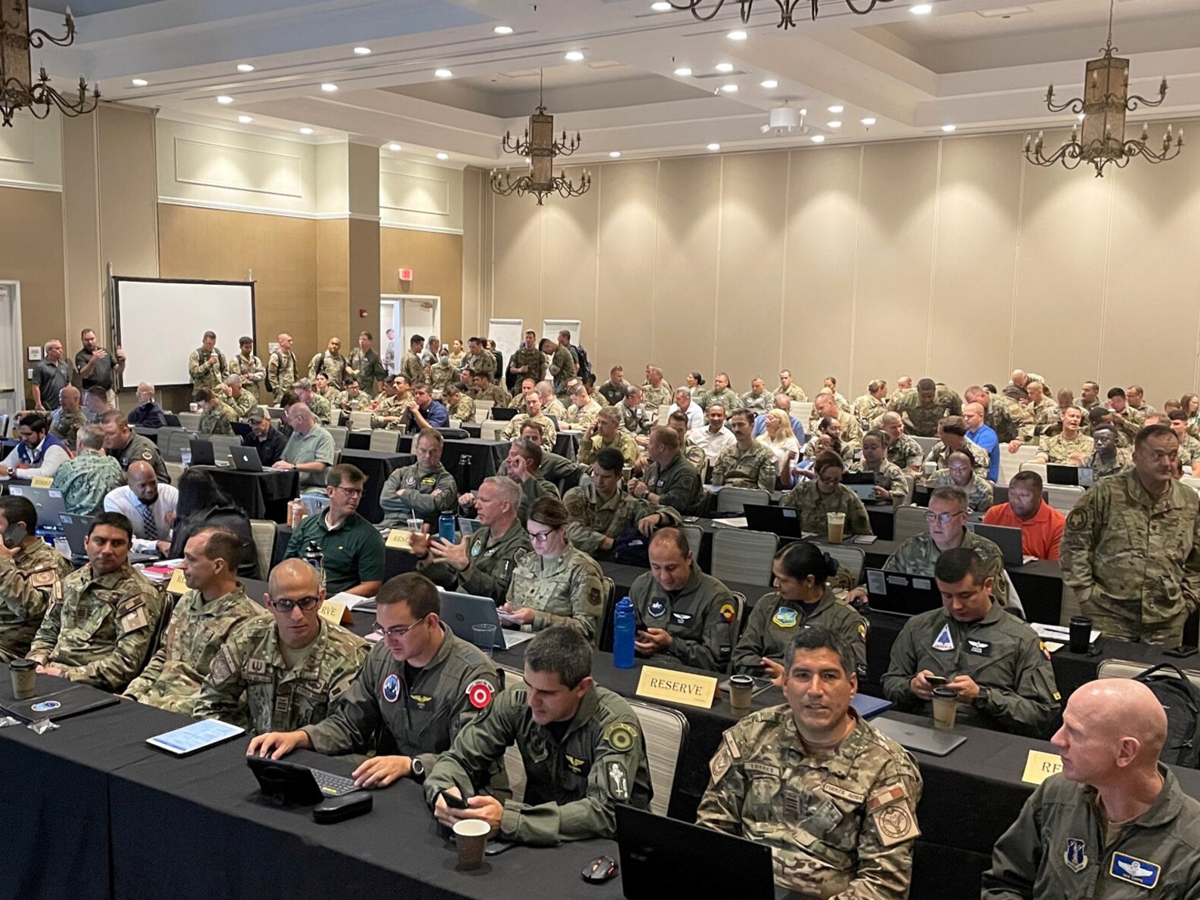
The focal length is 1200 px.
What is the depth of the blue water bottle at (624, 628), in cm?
439.8
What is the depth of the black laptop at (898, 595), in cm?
526.6
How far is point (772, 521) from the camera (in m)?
6.87
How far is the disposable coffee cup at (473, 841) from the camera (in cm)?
265.2
